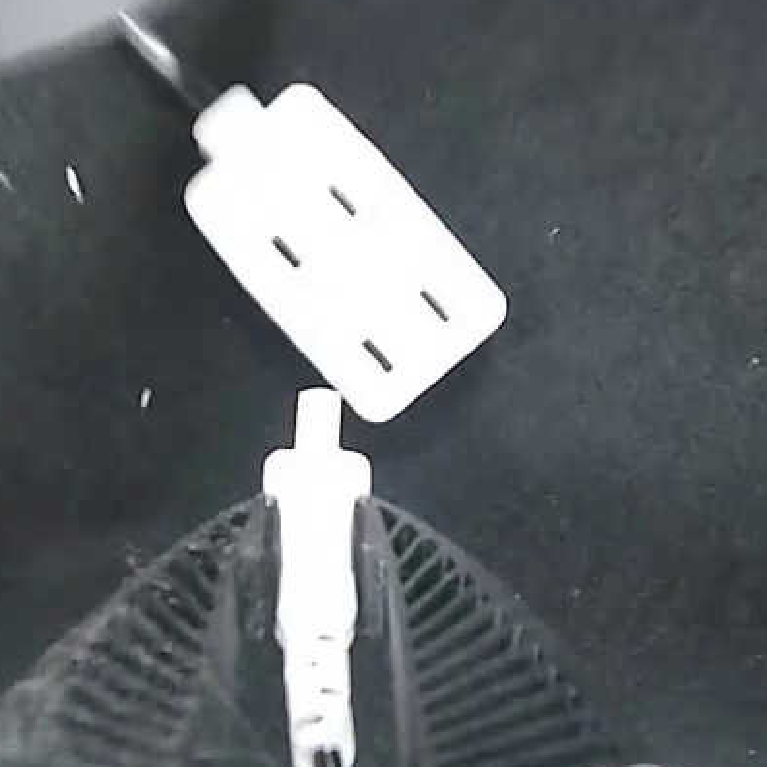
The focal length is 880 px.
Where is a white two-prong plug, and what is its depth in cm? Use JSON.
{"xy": [318, 541], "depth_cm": 12.8}
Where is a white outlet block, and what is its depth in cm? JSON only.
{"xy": [345, 248], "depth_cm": 13.5}
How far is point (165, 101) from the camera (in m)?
0.146
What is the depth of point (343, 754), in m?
0.120
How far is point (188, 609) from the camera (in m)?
0.102
